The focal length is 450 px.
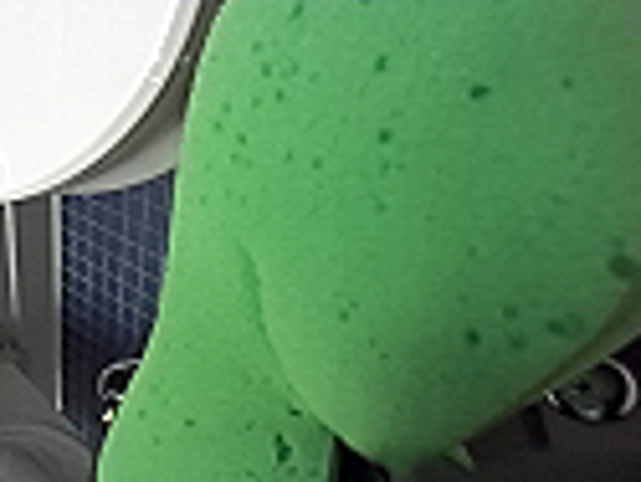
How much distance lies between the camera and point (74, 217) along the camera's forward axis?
3.246 feet

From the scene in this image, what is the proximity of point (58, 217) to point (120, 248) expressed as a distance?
0.210m

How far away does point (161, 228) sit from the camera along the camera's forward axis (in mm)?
867

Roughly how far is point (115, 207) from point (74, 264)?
24.1 cm

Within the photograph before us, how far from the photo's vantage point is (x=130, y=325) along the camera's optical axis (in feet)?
3.298

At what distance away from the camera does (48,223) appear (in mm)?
1018

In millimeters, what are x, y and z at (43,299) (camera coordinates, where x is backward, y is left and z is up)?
(-1083, 700, -149)

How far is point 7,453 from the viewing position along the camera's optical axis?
2.352 feet

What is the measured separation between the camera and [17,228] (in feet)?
3.115

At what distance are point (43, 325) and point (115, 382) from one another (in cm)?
66.9

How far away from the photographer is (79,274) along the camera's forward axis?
3.421 ft

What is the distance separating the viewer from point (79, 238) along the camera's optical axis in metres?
1.003

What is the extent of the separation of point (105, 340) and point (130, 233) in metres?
0.334

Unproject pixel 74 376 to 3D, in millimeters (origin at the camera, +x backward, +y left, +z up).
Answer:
(-1188, 681, -376)

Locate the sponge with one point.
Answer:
(438,233)
